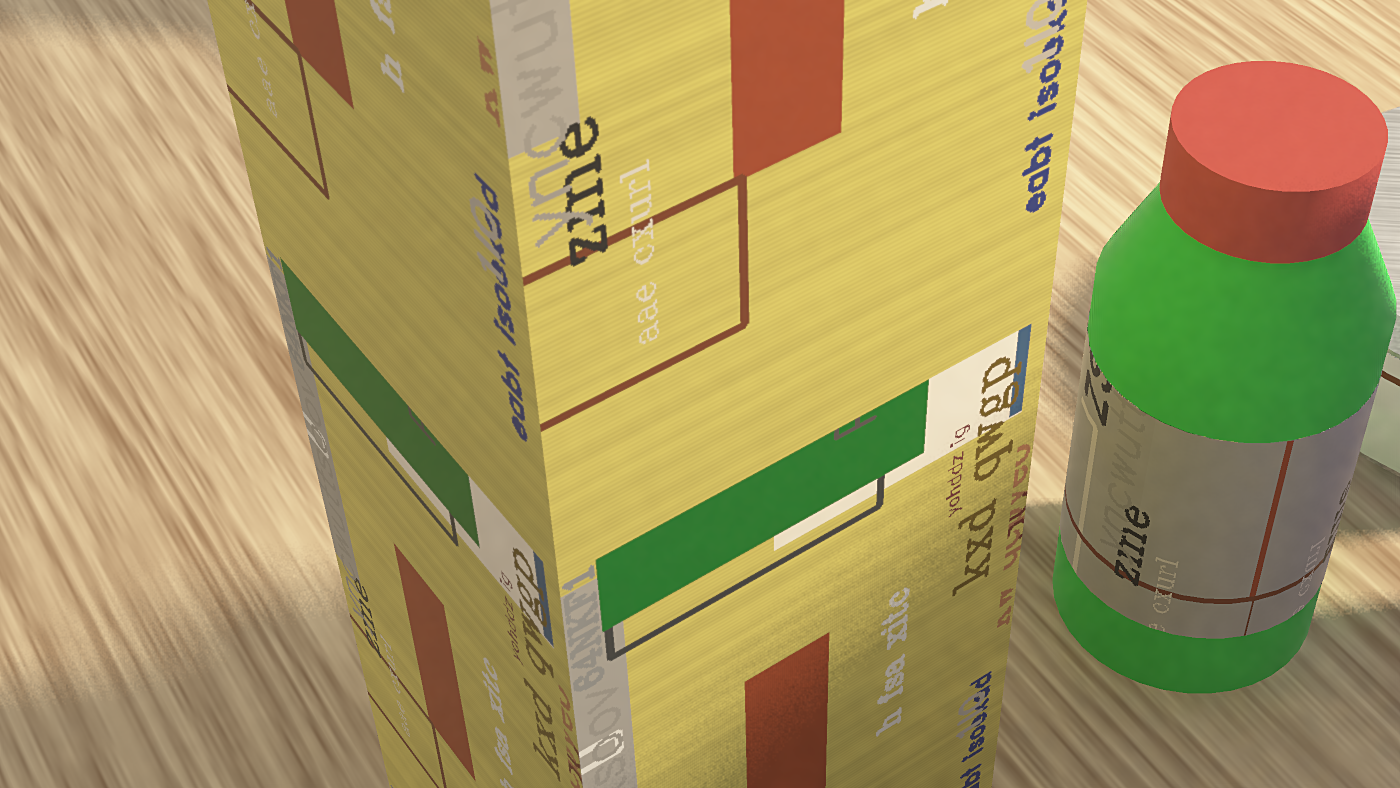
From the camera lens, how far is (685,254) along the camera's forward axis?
7.72 inches

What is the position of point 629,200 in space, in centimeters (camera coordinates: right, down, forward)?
(-0.6, -1.7, 18.7)

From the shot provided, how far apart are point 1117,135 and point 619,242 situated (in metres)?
0.29

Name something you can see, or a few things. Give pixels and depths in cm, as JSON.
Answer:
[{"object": "bottle", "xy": [1227, 383], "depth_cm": 30.3}]

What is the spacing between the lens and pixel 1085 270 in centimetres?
42.9

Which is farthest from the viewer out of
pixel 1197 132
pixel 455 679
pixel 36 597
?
pixel 36 597

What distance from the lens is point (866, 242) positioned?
0.21 meters

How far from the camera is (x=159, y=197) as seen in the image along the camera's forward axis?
45.4cm

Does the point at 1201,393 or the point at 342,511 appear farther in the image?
the point at 1201,393

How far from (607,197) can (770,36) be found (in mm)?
20

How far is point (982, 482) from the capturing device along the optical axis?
253mm

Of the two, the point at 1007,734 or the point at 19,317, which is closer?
the point at 1007,734

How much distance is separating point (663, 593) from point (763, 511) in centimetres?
1.4

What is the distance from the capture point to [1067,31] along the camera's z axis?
0.692ft

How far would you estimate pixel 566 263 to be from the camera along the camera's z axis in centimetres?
18.7

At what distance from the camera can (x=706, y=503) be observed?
0.728 ft

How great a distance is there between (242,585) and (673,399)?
18.9 centimetres

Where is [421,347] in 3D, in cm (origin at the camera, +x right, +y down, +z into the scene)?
(-2.9, -0.5, 21.9)
